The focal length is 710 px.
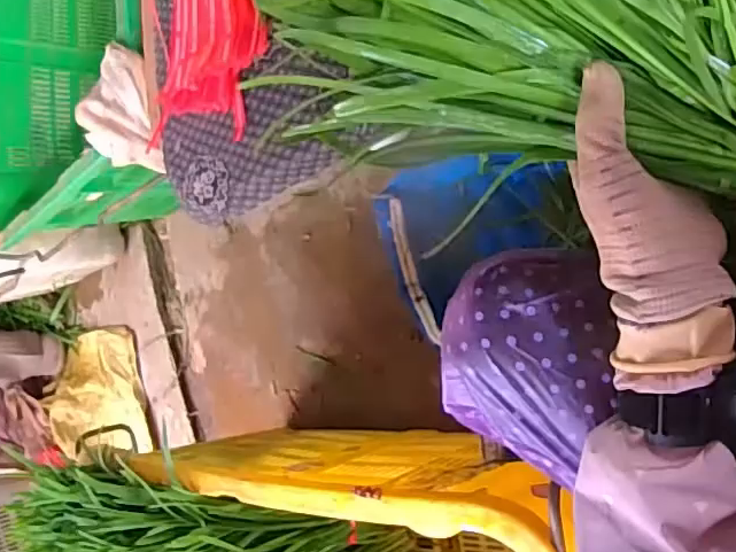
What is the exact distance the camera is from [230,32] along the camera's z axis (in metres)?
0.551

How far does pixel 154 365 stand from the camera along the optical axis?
4.300 ft

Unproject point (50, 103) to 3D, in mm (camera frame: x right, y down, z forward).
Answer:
(-567, -280, 1111)

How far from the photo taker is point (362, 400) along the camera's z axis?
997mm

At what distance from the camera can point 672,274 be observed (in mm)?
320

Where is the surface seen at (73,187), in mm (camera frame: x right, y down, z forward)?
(-359, -99, 791)

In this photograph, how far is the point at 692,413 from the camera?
324 mm

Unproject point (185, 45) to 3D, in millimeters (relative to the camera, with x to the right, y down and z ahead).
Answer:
(-171, -196, 589)

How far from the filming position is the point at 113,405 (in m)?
1.390

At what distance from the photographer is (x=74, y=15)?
1155 millimetres

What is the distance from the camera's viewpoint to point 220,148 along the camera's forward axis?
1.931ft

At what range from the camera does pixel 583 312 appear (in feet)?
1.278
